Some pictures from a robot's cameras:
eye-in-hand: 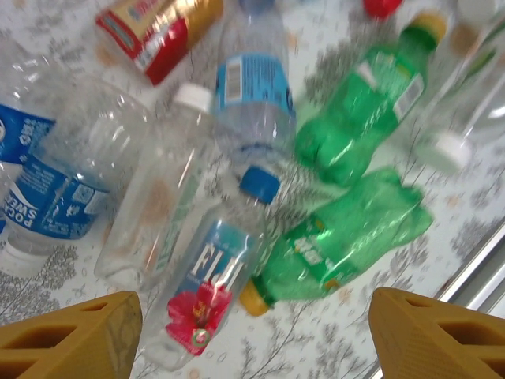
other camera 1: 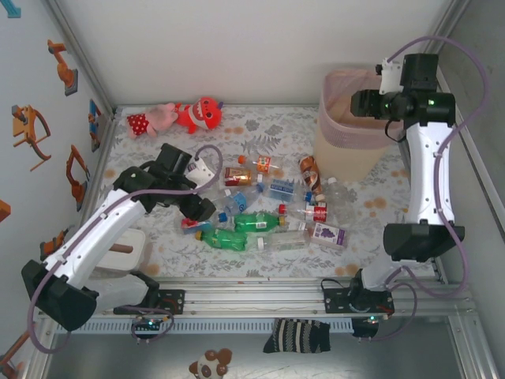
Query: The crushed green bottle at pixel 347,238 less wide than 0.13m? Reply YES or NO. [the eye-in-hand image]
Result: YES
